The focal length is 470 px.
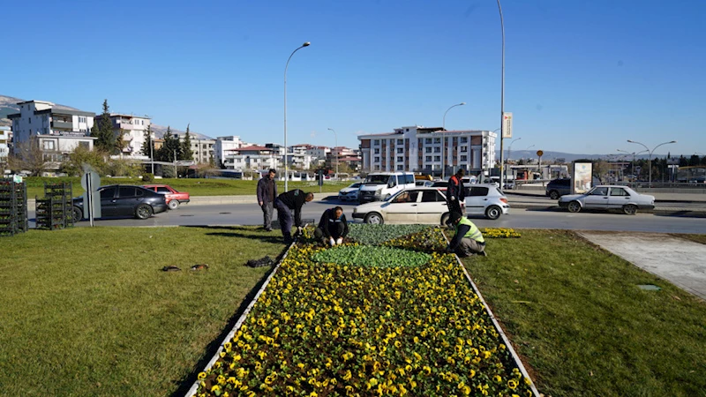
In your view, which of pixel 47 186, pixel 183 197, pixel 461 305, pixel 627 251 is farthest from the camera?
pixel 183 197

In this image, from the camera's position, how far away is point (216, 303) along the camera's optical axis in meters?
7.43

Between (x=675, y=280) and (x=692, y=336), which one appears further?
(x=675, y=280)

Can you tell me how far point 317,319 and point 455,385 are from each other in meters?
2.39

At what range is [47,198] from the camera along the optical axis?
15641mm

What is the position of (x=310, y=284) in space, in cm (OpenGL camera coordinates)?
(-76, -153, -845)

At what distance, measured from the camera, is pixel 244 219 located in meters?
20.9

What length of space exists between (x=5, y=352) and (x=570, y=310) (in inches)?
297

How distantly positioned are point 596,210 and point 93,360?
24538mm

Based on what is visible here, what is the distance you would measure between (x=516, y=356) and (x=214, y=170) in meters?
78.6

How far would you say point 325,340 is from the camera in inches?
231

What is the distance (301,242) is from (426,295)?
570 cm

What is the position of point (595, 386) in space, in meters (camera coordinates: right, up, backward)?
(2.50, -1.94, -4.90)

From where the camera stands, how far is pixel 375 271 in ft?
31.0

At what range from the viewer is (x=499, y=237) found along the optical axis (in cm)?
1428

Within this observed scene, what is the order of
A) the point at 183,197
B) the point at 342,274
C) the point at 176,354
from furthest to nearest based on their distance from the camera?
the point at 183,197 > the point at 342,274 > the point at 176,354

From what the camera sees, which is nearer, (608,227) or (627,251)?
(627,251)

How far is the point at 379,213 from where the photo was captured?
17281 mm

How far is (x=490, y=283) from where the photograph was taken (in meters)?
8.94

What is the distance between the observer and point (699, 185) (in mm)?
54031

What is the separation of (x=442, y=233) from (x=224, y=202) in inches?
866

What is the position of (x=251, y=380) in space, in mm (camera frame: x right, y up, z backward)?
(-1009, -1821, -4742)

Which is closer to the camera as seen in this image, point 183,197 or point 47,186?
point 47,186
